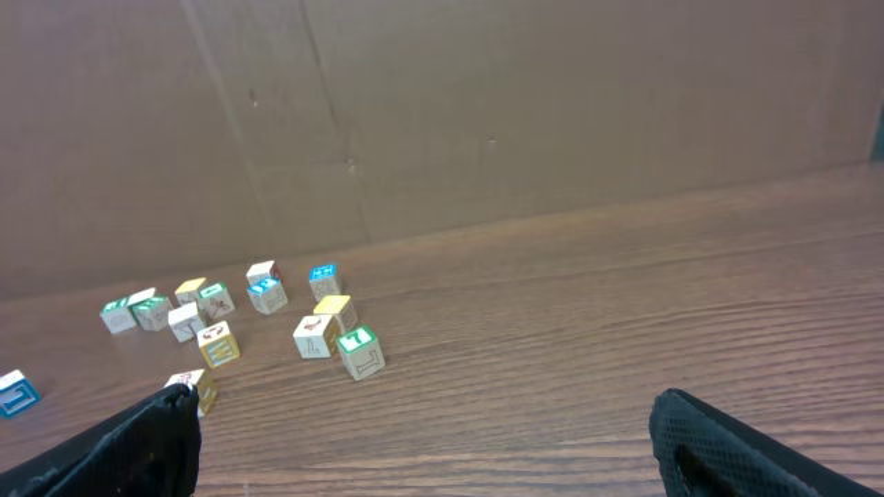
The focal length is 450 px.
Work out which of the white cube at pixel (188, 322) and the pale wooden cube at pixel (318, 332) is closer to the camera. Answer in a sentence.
Of the white cube at pixel (188, 322) and the pale wooden cube at pixel (318, 332), the lower depth value goes to the pale wooden cube.
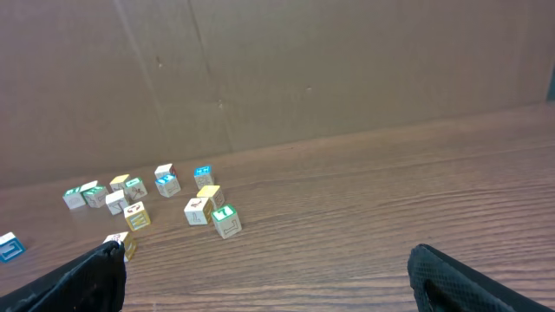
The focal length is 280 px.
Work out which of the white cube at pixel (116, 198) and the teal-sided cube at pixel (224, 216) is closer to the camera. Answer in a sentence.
Of the white cube at pixel (116, 198) and the teal-sided cube at pixel (224, 216), the lower depth value goes to the teal-sided cube.
